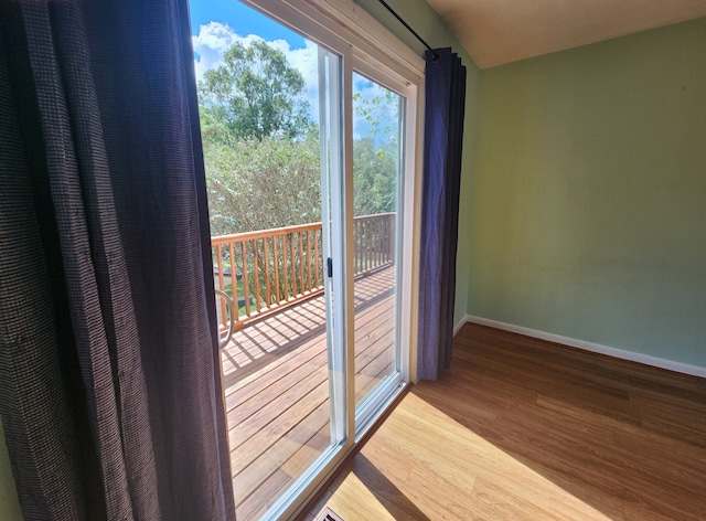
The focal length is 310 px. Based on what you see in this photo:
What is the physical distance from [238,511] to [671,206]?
3.12m

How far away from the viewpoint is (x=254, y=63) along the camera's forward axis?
3.47 ft

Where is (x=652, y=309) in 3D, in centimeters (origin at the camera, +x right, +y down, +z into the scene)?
(222, 36, 228)

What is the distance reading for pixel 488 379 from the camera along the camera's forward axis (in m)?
2.19

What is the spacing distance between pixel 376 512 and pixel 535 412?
46.0 inches

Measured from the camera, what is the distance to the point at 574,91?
7.57 ft

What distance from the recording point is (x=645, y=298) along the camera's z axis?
2.29 meters

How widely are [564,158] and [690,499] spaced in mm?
2152

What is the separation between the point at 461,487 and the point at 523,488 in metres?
0.28

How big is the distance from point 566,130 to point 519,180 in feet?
1.54

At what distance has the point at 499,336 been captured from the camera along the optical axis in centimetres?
284

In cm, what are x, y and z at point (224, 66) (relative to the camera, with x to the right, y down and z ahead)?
(-40, -60, 96)

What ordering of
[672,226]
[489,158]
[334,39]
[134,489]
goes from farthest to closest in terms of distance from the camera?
1. [489,158]
2. [672,226]
3. [334,39]
4. [134,489]

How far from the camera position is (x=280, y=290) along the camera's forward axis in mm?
2539

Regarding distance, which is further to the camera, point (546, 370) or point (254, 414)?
point (546, 370)

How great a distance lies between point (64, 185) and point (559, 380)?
274cm

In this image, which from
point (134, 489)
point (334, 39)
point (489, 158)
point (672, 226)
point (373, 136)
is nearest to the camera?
point (134, 489)

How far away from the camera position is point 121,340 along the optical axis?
0.55m

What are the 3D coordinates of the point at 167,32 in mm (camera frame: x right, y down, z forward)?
(-345, -422, 569)

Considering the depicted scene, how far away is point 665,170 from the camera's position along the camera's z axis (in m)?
2.10

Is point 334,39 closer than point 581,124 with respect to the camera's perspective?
Yes

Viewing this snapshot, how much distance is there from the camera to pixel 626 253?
231cm
